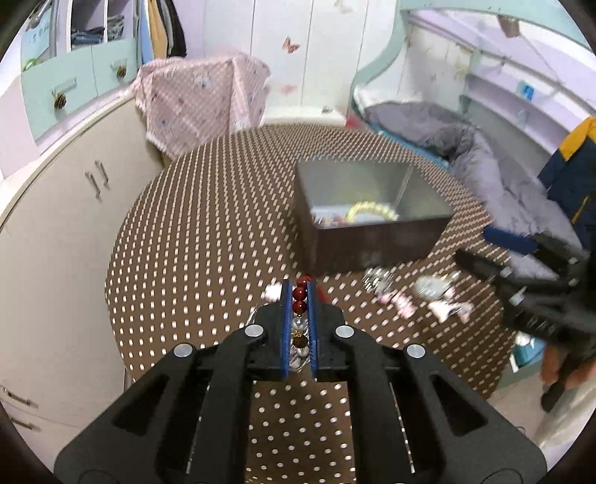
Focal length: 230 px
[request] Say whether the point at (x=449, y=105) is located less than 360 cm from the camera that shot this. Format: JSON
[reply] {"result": true}
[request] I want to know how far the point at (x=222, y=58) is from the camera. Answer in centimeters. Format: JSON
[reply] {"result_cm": 74.0}
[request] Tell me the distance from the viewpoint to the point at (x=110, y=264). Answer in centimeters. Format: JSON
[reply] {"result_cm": 19.2}
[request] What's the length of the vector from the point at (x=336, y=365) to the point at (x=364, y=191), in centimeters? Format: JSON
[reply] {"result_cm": 22.7}
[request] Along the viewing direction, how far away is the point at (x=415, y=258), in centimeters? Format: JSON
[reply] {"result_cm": 22.0}
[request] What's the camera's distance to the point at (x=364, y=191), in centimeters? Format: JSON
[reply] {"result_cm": 26.2}
